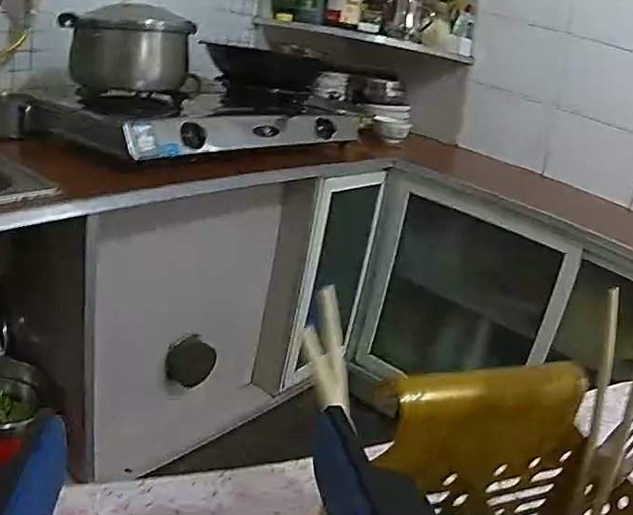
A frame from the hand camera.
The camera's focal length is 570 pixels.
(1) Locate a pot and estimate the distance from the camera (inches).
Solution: <132, 48>, 38.8 inches
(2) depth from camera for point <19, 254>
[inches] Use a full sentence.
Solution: Looking through the camera, point <19, 254> is about 38.0 inches away.
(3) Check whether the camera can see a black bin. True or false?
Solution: False.
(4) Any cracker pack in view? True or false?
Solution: False.
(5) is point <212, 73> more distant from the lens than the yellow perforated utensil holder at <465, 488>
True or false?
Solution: True.
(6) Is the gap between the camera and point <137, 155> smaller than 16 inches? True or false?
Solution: False.
